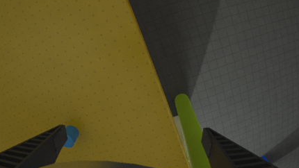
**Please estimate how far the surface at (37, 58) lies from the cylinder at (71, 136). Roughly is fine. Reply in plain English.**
Best guess: 0.13 metres.

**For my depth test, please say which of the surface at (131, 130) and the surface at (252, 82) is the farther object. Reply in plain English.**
The farther one is the surface at (252, 82).

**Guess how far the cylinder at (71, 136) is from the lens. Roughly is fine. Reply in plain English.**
The cylinder at (71, 136) sits about 0.27 metres away.

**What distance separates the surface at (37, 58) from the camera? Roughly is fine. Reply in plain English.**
The depth is 0.26 metres.

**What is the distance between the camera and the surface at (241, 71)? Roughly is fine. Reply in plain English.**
It's 1.13 metres away.

